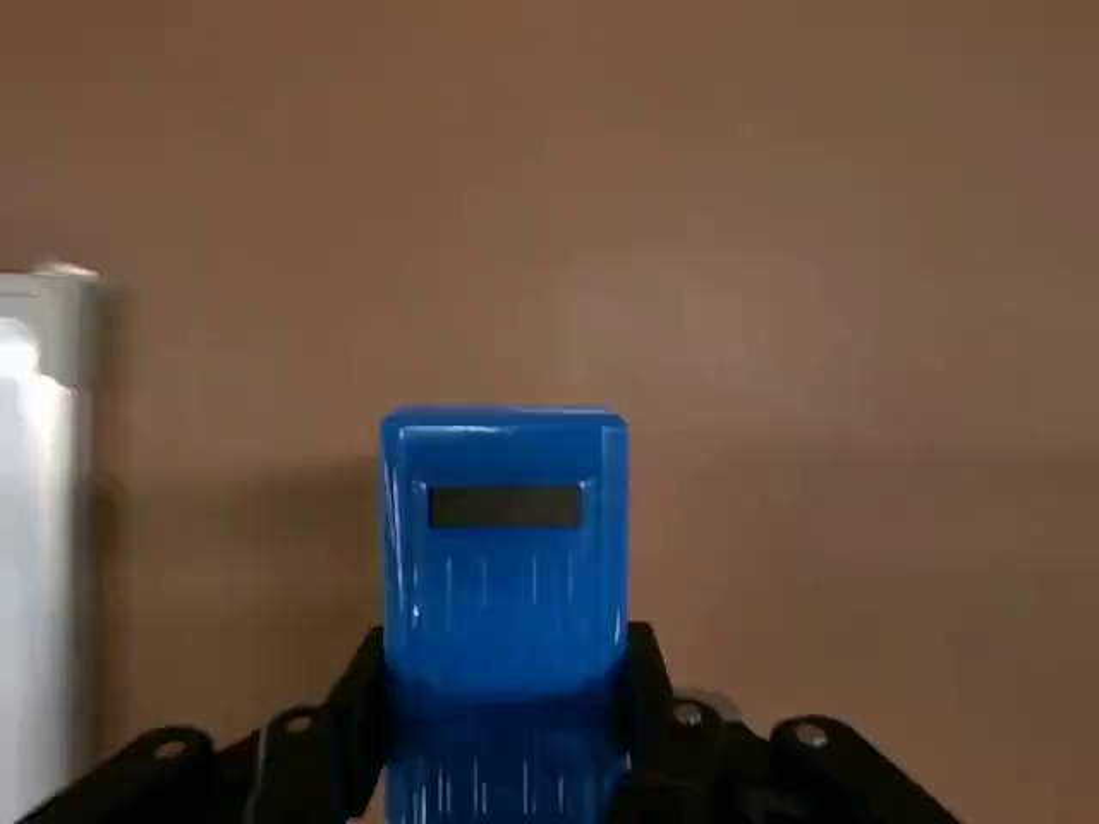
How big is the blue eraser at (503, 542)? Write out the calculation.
Real size ≈ 5.8 cm
Opposite edges: (503, 407), (503, 701)
Size in pixels = 701 − 407 = 294 px
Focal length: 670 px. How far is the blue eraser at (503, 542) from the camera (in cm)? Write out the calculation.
Depth = focal length × real size / size in pixels = 670 × 5.8 / 294 = 13.2 cm
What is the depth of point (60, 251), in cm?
28.7
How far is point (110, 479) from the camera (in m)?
0.289
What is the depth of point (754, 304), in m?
0.309
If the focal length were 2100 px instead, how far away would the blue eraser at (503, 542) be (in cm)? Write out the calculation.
Depth = focal length × real size / size in pixels = 2100 × 5.8 / 294 = 41.4 cm
